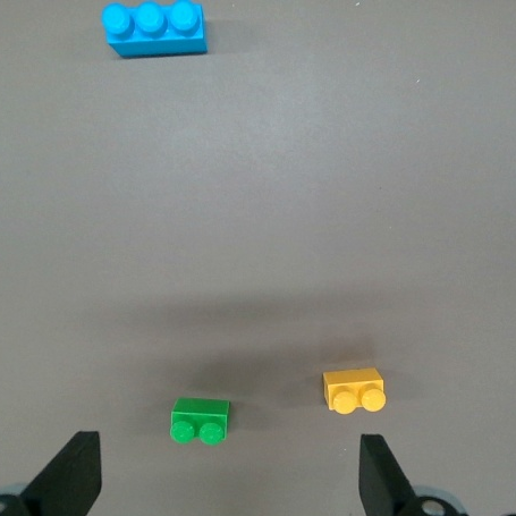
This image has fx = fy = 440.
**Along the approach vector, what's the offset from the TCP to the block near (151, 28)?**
approx. 27.1 cm

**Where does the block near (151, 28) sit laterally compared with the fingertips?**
left by 9.2 cm

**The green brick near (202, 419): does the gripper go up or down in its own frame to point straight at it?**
down

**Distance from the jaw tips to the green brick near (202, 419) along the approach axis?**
approx. 31.4 cm

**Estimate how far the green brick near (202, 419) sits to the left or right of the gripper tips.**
left by 5.4 cm

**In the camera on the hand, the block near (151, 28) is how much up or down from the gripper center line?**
up by 27.3 cm

